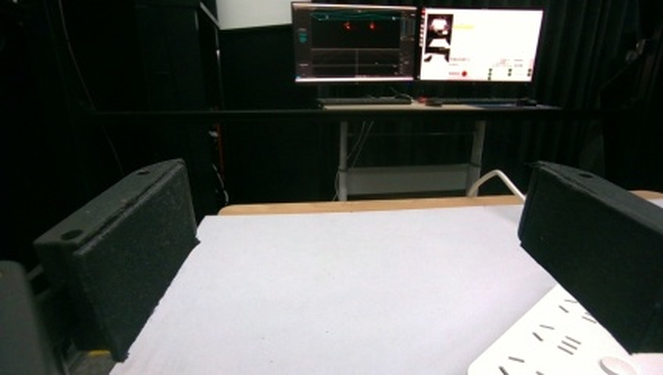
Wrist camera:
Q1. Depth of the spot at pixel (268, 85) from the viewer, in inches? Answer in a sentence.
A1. The spot at pixel (268, 85) sits 76.6 in from the camera.

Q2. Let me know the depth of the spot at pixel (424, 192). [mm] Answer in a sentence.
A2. The distance from the camera to the spot at pixel (424, 192) is 2067 mm.

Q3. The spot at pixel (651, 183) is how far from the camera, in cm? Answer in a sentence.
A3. Looking through the camera, the spot at pixel (651, 183) is about 132.0 cm away.

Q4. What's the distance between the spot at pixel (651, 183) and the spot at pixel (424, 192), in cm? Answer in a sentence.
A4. The Euclidean distance from the spot at pixel (651, 183) to the spot at pixel (424, 192) measures 101.4 cm.

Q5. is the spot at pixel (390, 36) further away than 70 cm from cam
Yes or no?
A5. Yes.

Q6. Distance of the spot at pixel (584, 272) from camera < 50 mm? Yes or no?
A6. No.

